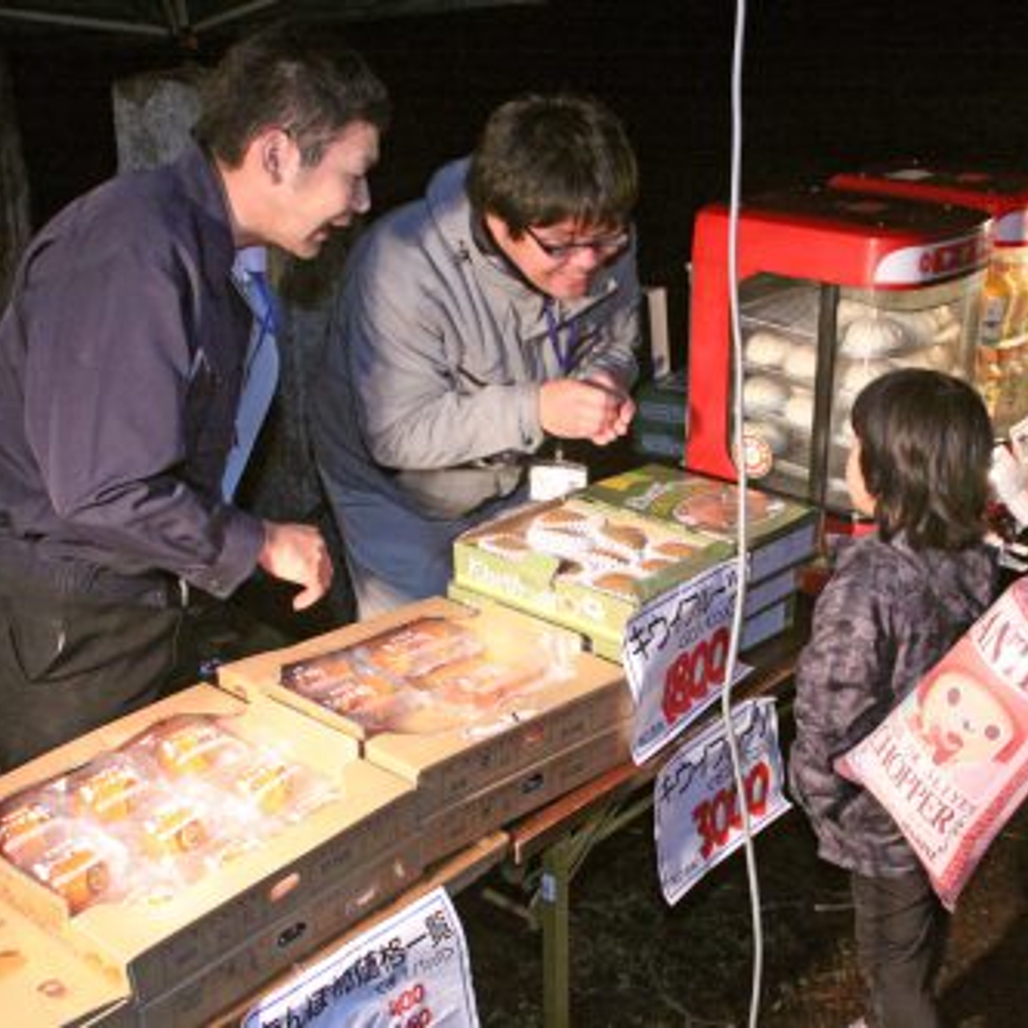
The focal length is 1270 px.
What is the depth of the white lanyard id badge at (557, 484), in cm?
307.4
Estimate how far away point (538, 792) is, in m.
2.32
